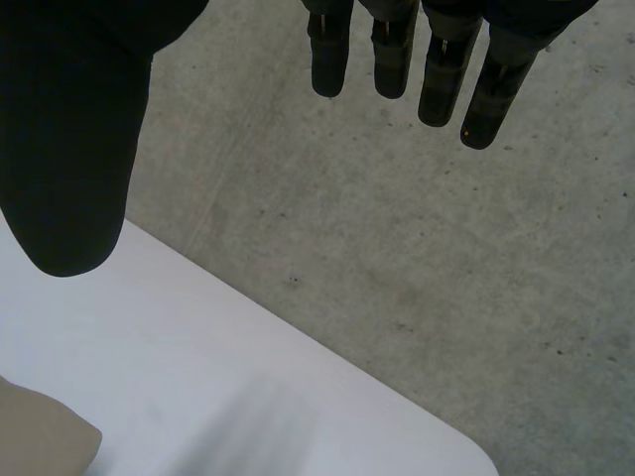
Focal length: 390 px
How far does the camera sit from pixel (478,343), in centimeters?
65.3 cm.
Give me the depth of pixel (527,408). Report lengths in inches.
25.6 in.
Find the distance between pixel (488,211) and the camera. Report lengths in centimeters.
62.3 cm.
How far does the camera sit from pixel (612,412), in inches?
24.5 in.
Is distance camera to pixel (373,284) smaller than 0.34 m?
No.
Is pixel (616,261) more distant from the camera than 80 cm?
No.
